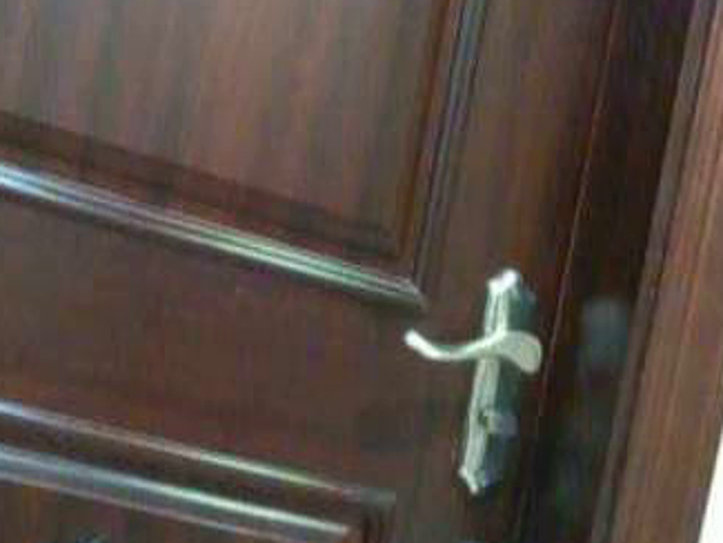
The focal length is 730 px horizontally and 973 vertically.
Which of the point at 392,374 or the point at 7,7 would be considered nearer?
the point at 7,7

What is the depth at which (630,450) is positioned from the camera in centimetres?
55.7

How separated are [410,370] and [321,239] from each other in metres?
0.113

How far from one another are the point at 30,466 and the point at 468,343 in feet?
1.165

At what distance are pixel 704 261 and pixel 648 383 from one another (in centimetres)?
7.5

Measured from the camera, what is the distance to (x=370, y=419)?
0.611m

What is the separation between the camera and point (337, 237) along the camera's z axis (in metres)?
0.596

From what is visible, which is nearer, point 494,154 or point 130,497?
point 130,497

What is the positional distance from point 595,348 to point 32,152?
452 millimetres

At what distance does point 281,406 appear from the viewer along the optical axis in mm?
589

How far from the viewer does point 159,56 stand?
550 millimetres

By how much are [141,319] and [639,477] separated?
0.381 m

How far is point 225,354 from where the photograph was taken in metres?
0.574

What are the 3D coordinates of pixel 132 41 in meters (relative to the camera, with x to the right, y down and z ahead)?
(-0.177, -0.133, 0.544)

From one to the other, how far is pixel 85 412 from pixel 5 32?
0.745 ft

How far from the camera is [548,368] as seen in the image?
0.639m

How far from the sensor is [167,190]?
0.556 metres

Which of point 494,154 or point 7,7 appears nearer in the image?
point 7,7

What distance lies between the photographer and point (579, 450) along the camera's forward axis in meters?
0.595

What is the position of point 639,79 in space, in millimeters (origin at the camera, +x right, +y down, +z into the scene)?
(212, -111, 612)

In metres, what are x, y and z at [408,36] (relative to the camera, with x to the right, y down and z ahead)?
(0.034, -0.142, 0.606)
